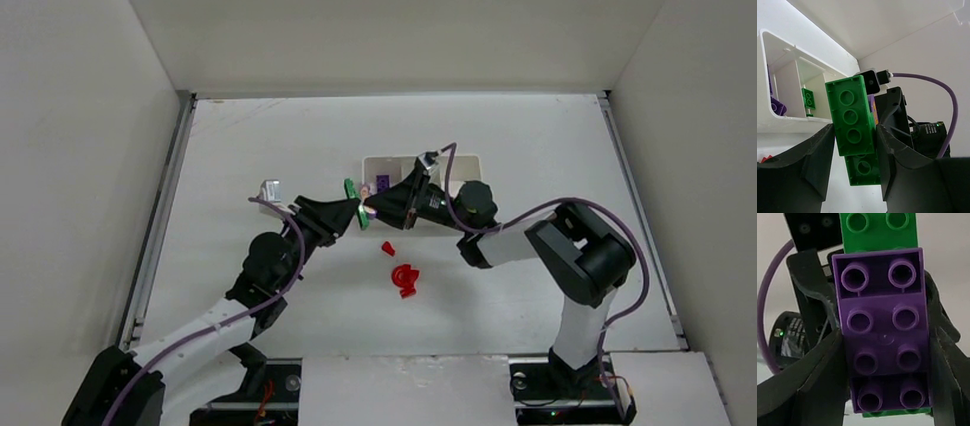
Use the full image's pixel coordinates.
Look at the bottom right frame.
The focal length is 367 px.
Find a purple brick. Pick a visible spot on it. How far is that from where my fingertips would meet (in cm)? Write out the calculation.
Where the fingertips would meet: at (890, 333), depth ≈ 14.9 cm
Purple brick: at (888, 330), depth ≈ 13.7 cm
Forward = object depth - fingertip depth = 13.7 - 14.9 = -1.2 cm
Right of the fingertips ≈ 0.0 cm
Down from the fingertips ≈ -0.3 cm
Total distance = √(forward² + right² + down²) = √((-1.2)² + 0.0² + (-0.3)²) = 1.2 cm
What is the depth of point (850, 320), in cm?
13.4
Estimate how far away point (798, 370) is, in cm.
9.6
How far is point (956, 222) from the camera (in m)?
0.679
